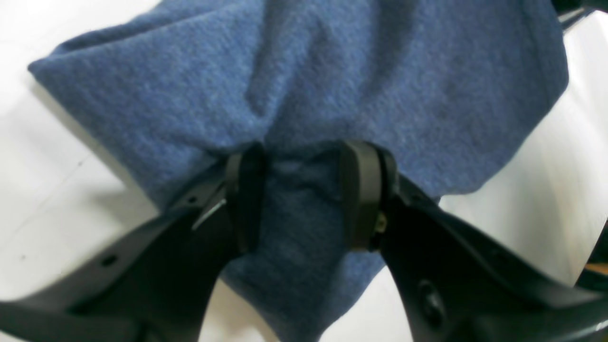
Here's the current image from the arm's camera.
Which is farther out, the surface at <187, 154> or the surface at <565, 112>? surface at <565, 112>
Distance of the surface at <290, 308> from the lens? I need it in centimetres. Round it. Just the number. 11
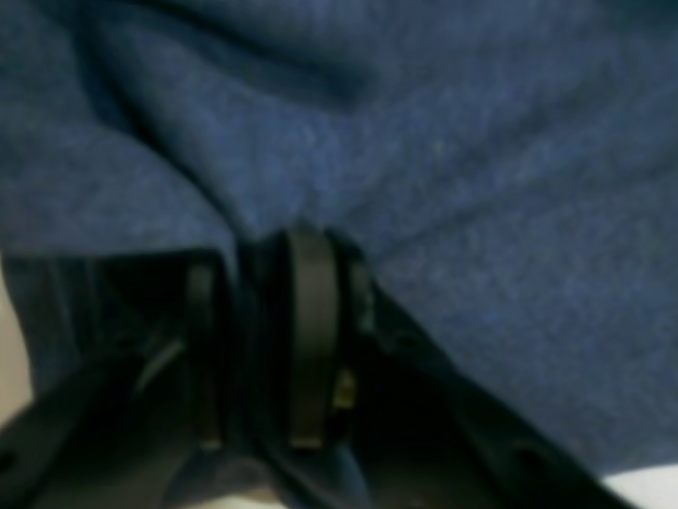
Distance of the surface at <635, 220> from the lens? I need it in centimetres. Round it. Just the number. 14
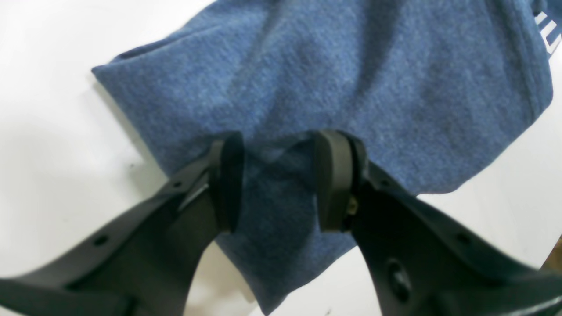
Distance of the surface at <355, 25> from the lens? I need it in centimetres. Round it. Just the number. 13
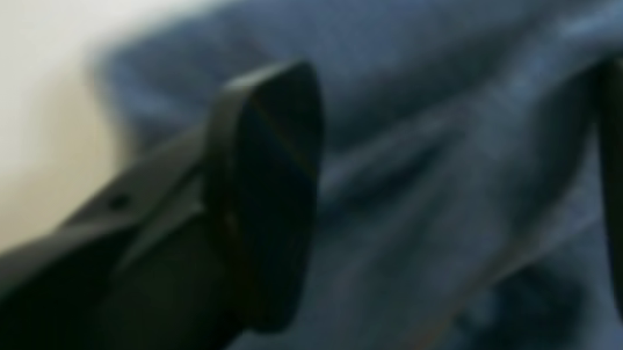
Distance of the surface at <393, 30> from the lens? I need it in centimetres. Round it. Just the number. 12
